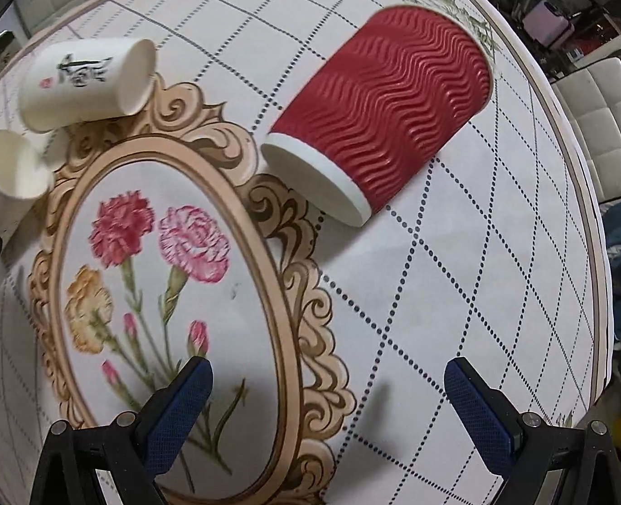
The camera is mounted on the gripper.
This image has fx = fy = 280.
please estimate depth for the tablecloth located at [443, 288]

Around 16.4 centimetres

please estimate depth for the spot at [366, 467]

Around 14.2 centimetres

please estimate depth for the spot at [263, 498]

Around 13.0 centimetres

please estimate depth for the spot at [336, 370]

Around 14.8 centimetres

